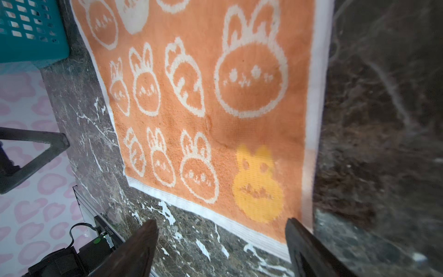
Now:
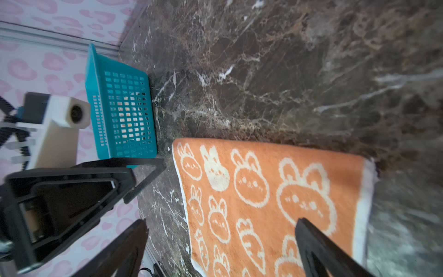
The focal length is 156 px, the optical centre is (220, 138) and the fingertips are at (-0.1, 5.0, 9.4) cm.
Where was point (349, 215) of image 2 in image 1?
out of view
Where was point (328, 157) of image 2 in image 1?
out of view
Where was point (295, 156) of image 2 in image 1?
out of view
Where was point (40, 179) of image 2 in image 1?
out of view
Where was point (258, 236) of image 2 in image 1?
[192, 57]
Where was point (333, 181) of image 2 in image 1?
out of view
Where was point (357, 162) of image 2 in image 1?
out of view
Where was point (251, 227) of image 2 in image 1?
[181, 48]
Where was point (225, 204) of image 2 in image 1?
[149, 49]
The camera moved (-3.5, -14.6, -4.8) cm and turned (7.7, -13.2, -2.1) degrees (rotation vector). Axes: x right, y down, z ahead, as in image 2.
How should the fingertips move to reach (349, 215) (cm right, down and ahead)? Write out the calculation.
In image 1: out of view, so can't triangulate
Estimated depth ≈ 11.1 cm
Right of the camera ≈ 9.2 cm
Down from the camera ≈ 5.2 cm
From the fingertips = (right, down, depth) - fingertips = (9.2, 5.2, 11.1) - (-0.1, 5.0, 9.4) = (9.3, 0.2, 1.7) cm
Between the fingers? no
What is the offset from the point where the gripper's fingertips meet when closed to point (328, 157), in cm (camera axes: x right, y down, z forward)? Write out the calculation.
In image 1: out of view, so can't triangulate
Estimated depth ≈ 11.6 cm
Right of the camera = (x - centre x) * depth / focal length = (328 - 220) * 11.6 / 156 = 8.0 cm
Down from the camera = (y - centre y) * depth / focal length = (157 - 138) * 11.6 / 156 = 1.4 cm
From the fingertips = (right, down, depth) - fingertips = (8.0, 1.4, 11.6) - (-0.1, 5.0, 9.4) = (8.1, -3.6, 2.2) cm
Between the fingers? no
